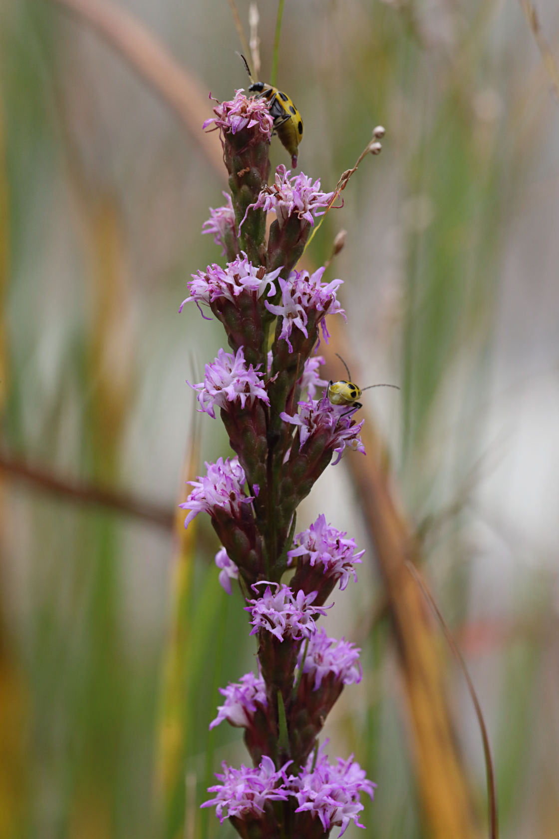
**Question:** Between the spotted cucumber beetle at column 280, row 114 and the dry brown grass blade at column 177, row 639, which is at greater depth?
**Answer:** dry brown grass blade

**Question:** Tell me how far into the scene the pink flower at column 292, row 198 sits, measured from the camera. Report lengths in m. Just the number.
**Answer:** 0.127

**Question:** Can you tell how far pixel column 248, row 714 is from the camera (m)? Just the number.
**Answer:** 0.130

**Question:** What is the depth value of pixel column 314, row 545 (m)? Just the number.
**Answer:** 0.127

